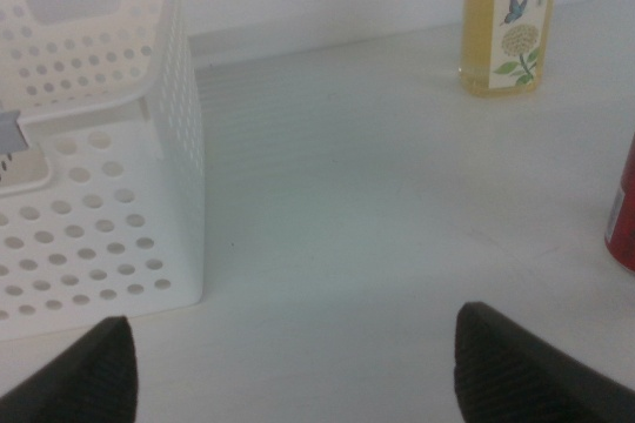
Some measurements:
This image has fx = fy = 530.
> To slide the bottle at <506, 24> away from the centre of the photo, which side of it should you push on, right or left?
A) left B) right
A
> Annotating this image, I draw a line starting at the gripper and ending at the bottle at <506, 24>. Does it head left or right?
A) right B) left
A
